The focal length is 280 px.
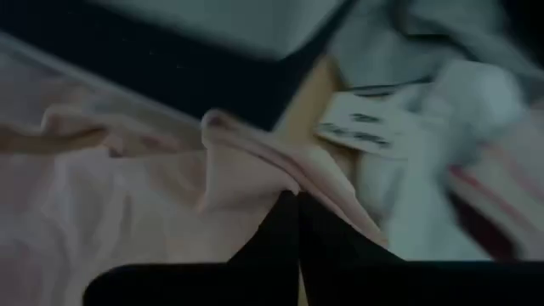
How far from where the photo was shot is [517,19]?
0.17 m

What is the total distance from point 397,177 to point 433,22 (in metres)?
0.11

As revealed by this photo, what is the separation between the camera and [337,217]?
81mm

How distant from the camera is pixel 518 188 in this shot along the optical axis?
122 millimetres

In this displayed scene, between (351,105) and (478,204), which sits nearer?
(478,204)

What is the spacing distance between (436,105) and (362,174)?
0.06 m

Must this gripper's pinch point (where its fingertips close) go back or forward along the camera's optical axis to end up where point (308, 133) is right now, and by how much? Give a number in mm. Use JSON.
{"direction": "forward", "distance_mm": 52}

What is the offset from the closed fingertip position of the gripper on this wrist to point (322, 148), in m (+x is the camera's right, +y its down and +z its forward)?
(0.017, -0.024, 0.047)

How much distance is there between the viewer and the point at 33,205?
13.9 centimetres

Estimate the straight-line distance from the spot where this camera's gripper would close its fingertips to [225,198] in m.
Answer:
0.04

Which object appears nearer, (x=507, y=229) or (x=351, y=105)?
(x=507, y=229)

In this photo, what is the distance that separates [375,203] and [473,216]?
4.1cm

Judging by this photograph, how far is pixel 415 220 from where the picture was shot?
0.13 m

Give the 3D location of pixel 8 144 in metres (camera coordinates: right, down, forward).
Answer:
(-0.146, -0.007, 0.149)

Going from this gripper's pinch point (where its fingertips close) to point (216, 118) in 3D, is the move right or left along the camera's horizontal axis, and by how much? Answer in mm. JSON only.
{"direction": "left", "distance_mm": 38}

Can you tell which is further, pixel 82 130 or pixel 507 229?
pixel 82 130

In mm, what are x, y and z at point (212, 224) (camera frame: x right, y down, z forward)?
(-31, 34, 137)

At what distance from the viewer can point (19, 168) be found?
14.5 cm

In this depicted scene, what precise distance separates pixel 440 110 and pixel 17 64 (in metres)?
0.24

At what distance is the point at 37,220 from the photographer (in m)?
0.14

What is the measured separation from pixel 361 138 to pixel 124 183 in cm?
13.0

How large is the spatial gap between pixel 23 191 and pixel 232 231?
0.11 m

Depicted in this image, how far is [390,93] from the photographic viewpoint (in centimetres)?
16.8

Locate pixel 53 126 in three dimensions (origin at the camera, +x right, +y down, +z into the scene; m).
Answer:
(-0.123, -0.017, 0.151)

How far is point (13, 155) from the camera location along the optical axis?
0.485 feet
